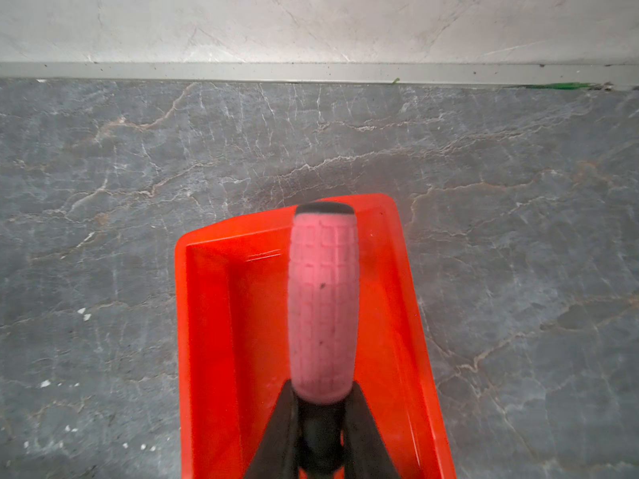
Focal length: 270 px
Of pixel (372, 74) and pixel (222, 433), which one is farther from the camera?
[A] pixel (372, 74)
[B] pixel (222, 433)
A
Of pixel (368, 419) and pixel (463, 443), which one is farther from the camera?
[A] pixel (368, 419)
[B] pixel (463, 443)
B
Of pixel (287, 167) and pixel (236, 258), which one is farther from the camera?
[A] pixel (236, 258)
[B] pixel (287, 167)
B
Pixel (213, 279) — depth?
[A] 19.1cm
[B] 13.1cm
A
